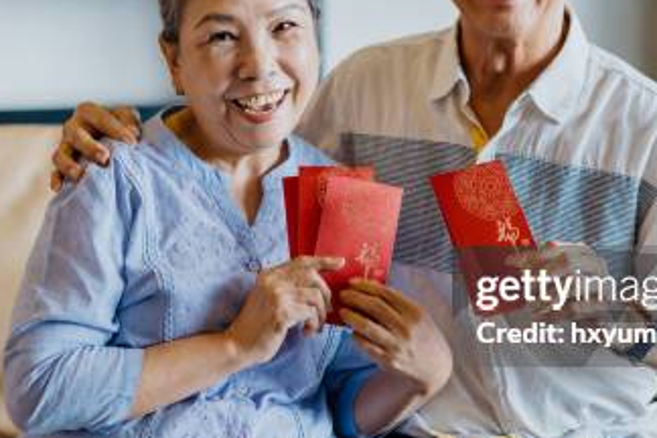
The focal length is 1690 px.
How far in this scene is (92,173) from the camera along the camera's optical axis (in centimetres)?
184

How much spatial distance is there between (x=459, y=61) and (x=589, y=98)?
18 centimetres

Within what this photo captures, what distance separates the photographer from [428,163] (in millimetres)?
2144

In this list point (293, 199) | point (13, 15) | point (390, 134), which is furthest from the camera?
point (13, 15)

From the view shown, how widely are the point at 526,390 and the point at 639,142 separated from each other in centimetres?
33

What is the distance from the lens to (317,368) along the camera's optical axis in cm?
197

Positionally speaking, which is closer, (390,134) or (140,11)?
(390,134)

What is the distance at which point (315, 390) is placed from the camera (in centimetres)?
197

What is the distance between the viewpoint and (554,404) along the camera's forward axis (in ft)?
6.82

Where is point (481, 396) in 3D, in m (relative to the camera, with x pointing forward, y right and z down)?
(2.08, 0.19, 0.22)

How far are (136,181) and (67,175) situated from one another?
3.0 inches

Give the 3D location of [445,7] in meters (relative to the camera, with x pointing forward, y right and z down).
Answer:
(4.72, 0.33, -0.59)

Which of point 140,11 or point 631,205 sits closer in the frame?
point 631,205

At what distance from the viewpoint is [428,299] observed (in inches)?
82.6

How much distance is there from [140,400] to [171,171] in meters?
0.27

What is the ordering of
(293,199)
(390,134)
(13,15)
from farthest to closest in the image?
1. (13,15)
2. (390,134)
3. (293,199)

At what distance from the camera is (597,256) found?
1998 mm

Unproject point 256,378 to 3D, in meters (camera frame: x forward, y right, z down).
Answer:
(1.90, -0.08, 0.18)

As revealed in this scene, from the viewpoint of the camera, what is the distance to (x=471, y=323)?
2068mm

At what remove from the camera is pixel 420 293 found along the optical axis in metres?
2.11

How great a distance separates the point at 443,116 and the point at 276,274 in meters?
0.47

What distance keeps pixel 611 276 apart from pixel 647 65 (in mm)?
3068

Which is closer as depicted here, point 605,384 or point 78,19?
point 605,384
